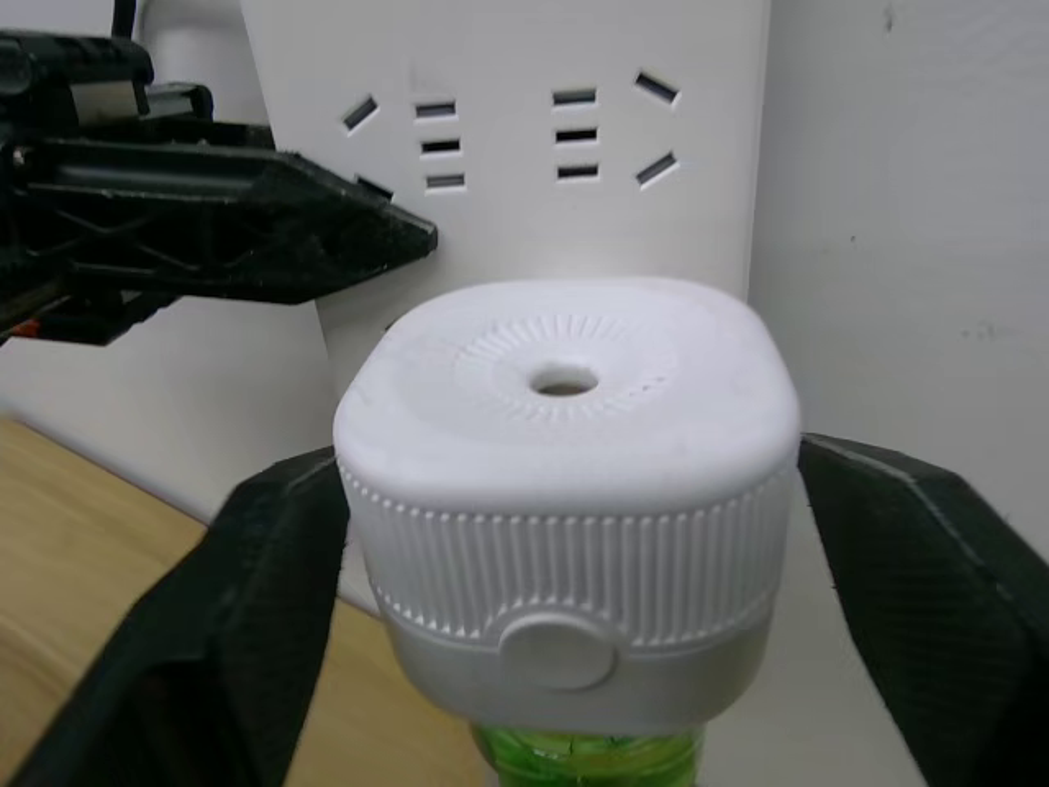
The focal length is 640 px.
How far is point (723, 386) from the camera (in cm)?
8.0
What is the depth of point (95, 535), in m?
0.447
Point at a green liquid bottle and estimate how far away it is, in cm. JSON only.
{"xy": [590, 759], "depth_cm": 9.3}
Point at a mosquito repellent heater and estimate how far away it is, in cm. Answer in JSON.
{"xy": [566, 476], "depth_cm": 6.6}
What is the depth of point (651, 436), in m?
0.069
